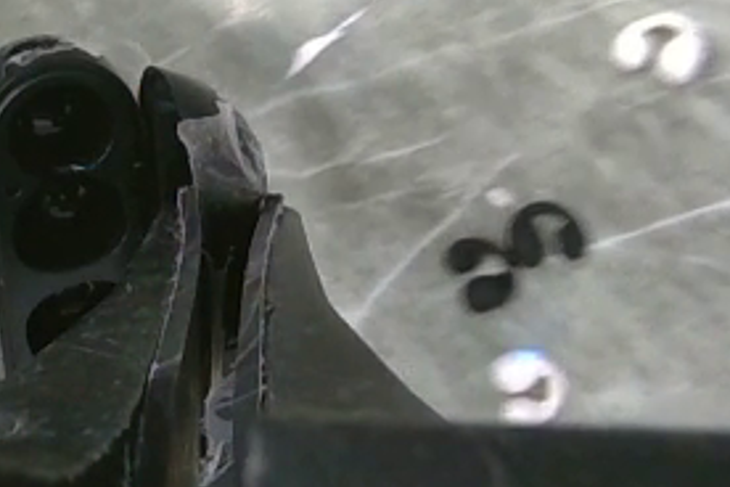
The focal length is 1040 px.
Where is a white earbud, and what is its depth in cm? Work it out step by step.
Location: (662, 41)
Opposite edges: (619, 32), (707, 60)
Apparent span = sqrt((707 - 619)^2 + (60 - 32)^2) = 92 px
Physical span ≈ 2.9 cm
Distance from the camera = focal length * physical span / apparent span = 1040 * 2.9 / 92 = 32.8 cm
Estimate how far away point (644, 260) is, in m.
0.353
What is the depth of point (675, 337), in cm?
35.0
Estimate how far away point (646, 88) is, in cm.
35.3
